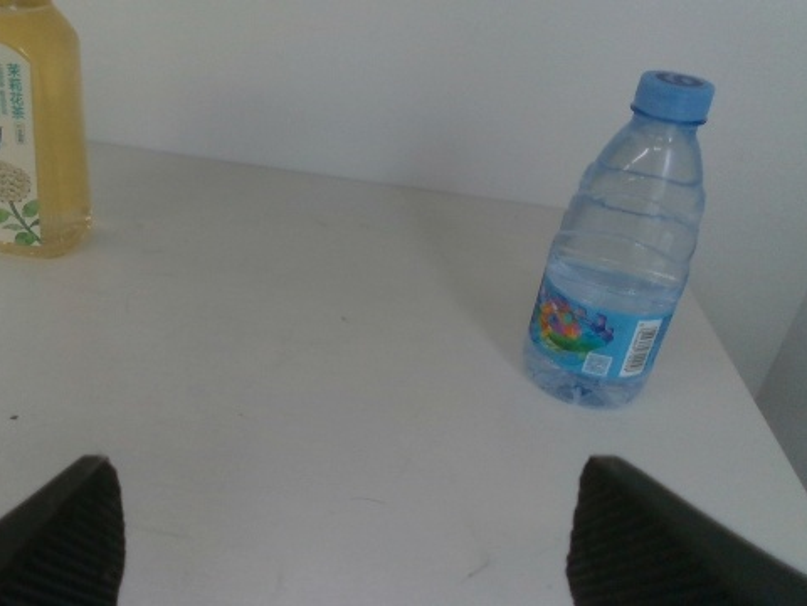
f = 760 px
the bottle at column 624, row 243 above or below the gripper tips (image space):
above
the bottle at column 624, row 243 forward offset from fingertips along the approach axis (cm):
24
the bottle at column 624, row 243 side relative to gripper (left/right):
right
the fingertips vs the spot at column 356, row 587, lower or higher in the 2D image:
higher
